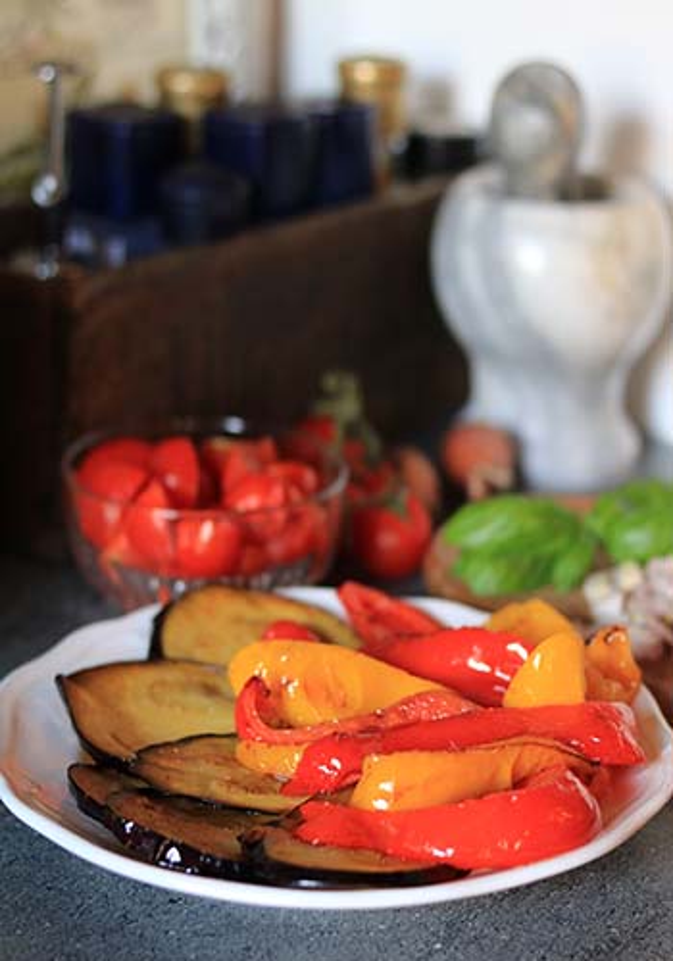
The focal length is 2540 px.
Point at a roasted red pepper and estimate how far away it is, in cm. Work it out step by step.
Position in the image: (468, 733)
Edges: (299, 763), (633, 721)
Size in the image = √((633 - 299)² + (763 - 721)²) = 337 px
Physical size ≈ 12.2 cm
Depth = focal length × physical size / size in the image = 2540 × 12.2 / 337 = 92.0 cm
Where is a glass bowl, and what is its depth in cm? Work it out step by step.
Position in the image: (214, 521)
Edges: (66, 514), (343, 504)
Size in the image = √((343 - 66)² + (514 - 504)²) = 277 px
Physical size ≈ 12.1 cm
Depth = focal length × physical size / size in the image = 2540 × 12.1 / 277 = 111.0 cm
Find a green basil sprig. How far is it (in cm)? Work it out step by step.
Position in the image: (520, 544)
Edges: (443, 535), (595, 550)
Size in the image = √((595 - 443)² + (550 - 535)²) = 153 px
Physical size ≈ 7.0 cm
Depth = focal length × physical size / size in the image = 2540 × 7.0 / 153 = 116.2 cm
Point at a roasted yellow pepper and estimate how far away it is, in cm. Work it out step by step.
Position in the image: (454, 773)
Edges: (354, 790), (589, 762)
Size in the image = √((589 - 354)² + (790 - 762)²) = 237 px
Physical size ≈ 8.2 cm
Depth = focal length × physical size / size in the image = 2540 × 8.2 / 237 = 87.9 cm
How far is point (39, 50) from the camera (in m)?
1.30
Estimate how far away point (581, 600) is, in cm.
114.9
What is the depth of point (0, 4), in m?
1.26
